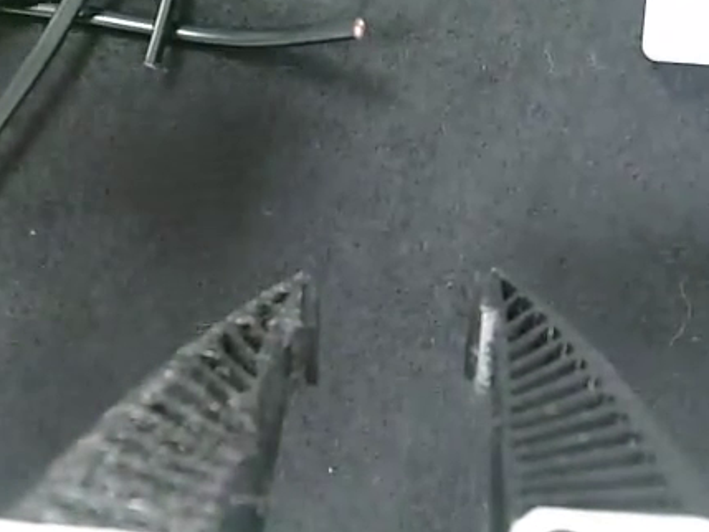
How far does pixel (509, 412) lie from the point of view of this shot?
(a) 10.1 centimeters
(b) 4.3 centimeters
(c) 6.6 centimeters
a

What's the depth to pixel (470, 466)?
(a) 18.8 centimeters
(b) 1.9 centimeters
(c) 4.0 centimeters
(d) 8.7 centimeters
a

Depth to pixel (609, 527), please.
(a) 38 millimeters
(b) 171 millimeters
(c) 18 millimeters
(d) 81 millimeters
d

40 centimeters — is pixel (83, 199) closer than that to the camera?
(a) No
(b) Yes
b

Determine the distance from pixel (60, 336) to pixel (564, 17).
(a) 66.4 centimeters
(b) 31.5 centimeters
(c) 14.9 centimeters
c

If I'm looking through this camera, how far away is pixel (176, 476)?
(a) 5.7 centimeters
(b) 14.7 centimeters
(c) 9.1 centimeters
c

